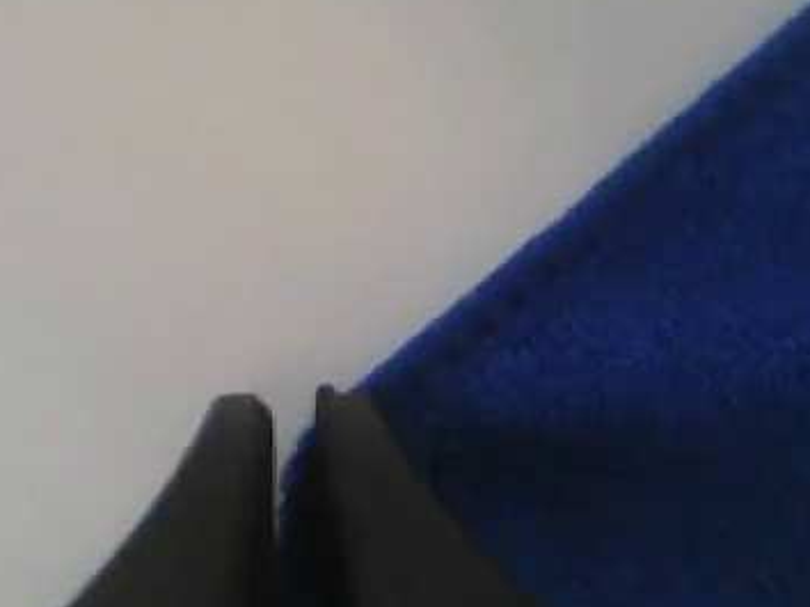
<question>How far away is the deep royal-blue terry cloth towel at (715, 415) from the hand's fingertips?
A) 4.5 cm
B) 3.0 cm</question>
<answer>A)</answer>
